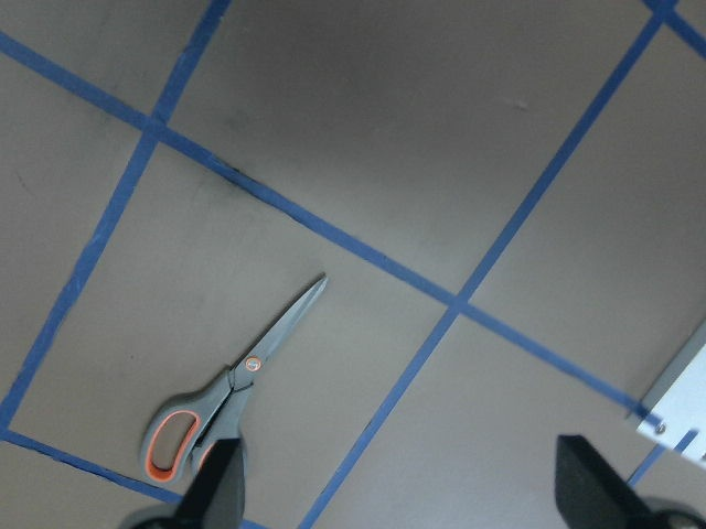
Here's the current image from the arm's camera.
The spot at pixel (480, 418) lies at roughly 409 mm from the camera.
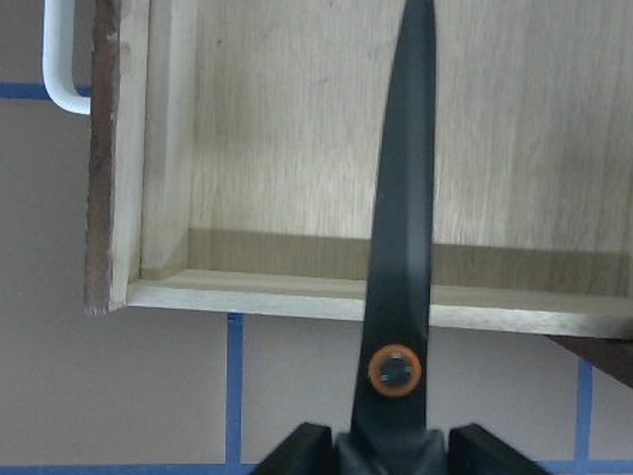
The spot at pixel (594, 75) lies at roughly 298 mm from the camera.
